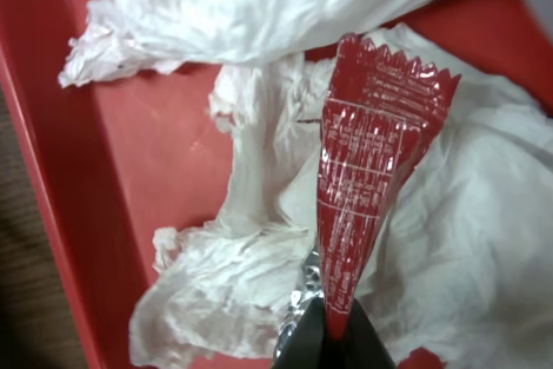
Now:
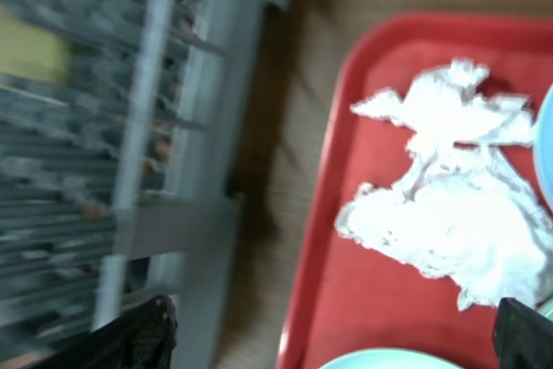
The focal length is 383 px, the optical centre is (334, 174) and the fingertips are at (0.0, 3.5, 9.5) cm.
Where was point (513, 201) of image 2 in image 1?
[493, 131]
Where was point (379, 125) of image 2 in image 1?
[135, 87]
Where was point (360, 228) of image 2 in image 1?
[200, 328]
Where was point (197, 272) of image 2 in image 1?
out of view
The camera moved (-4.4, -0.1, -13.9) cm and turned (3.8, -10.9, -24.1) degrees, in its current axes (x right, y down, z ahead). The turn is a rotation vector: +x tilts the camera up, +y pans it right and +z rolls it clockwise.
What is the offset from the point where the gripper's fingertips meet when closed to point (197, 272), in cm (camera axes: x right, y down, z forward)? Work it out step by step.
In image 1: out of view, so can't triangulate
Depth ≈ 27.8 cm
Right of the camera = (x - centre x) × depth / focal length = (197 - 334) × 27.8 / 383 = -9.9 cm
Down from the camera = (y - centre y) × depth / focal length = (272 - 174) × 27.8 / 383 = 7.1 cm
Offset = (right, down, depth) - fingertips = (-9.9, 7.1, 27.8) - (0.0, 3.5, 9.5) = (-9.9, 3.6, 18.3) cm
Between the fingers? no
